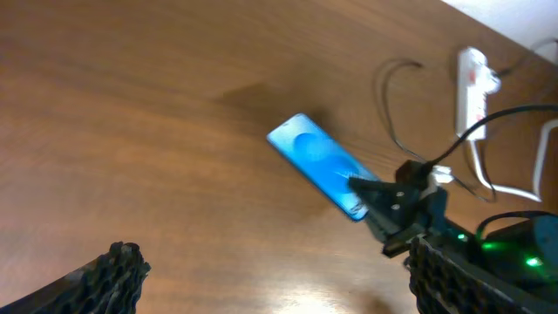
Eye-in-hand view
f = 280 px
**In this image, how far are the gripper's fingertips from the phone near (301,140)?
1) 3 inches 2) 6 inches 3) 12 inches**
3) 12 inches

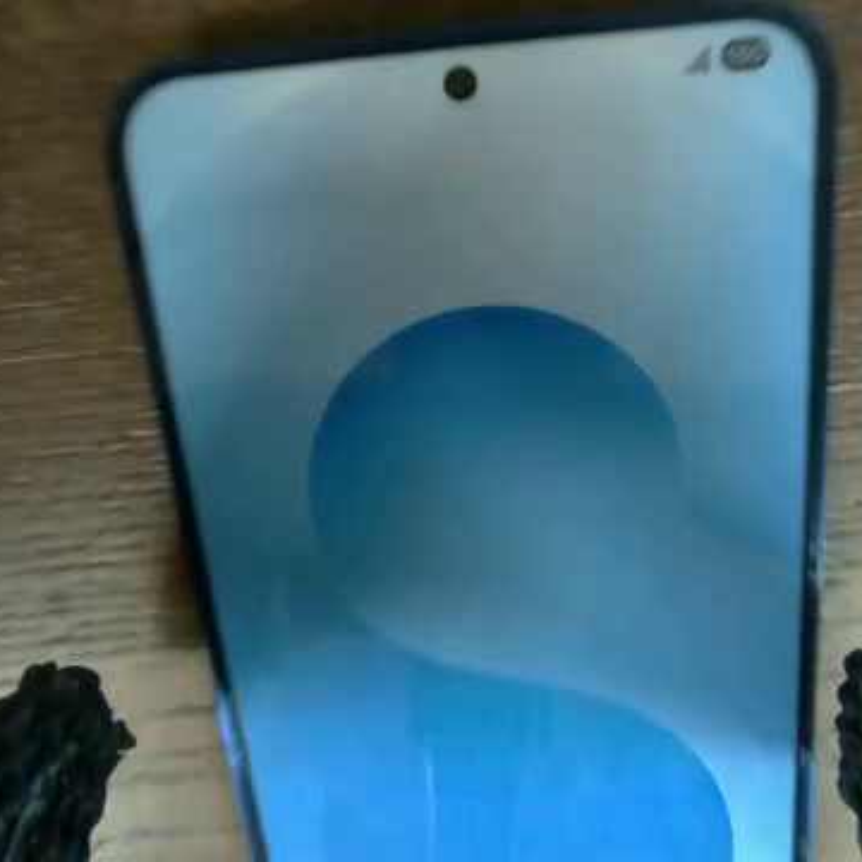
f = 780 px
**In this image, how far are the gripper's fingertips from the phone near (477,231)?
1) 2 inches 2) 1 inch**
1) 2 inches

